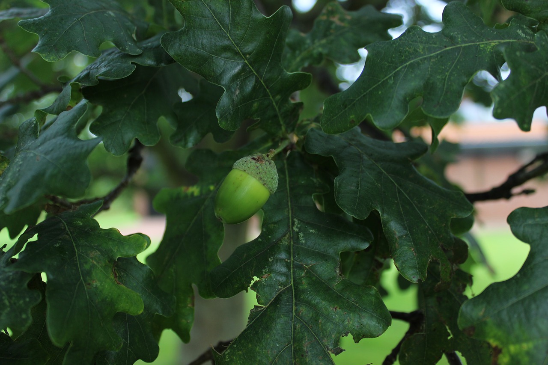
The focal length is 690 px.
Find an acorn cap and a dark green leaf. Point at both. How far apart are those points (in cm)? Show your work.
Acorn cap: at (260, 170), depth ≈ 23.7 cm
Dark green leaf: at (299, 280), depth ≈ 22.9 cm
Gap across the image ≈ 3.9 cm
Depth gap = 23.7 − 22.9 = 0.8 cm
Distance = √(gap across the image² + depth gap²) = √(3.9² + 0.8²) = 4.0 cm
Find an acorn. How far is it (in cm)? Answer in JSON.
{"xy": [246, 188], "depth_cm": 23.4}
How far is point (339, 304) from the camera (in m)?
0.224
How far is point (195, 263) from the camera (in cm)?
25.7
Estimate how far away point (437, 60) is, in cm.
22.4
